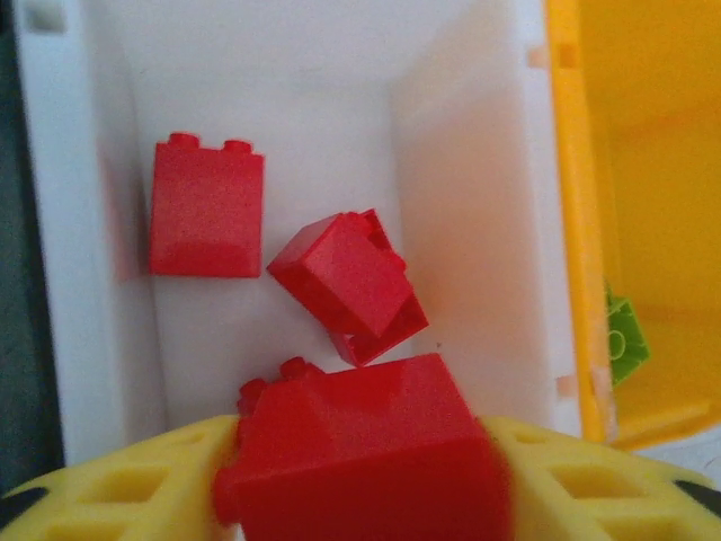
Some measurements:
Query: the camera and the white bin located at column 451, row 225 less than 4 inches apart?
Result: No.
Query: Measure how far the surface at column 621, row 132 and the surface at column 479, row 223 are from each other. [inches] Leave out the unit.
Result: 5
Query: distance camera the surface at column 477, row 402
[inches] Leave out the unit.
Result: 6
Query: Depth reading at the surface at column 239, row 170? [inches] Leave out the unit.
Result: 5
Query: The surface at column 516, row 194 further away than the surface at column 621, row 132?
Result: No.
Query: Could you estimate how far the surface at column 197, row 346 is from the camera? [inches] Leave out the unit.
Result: 6
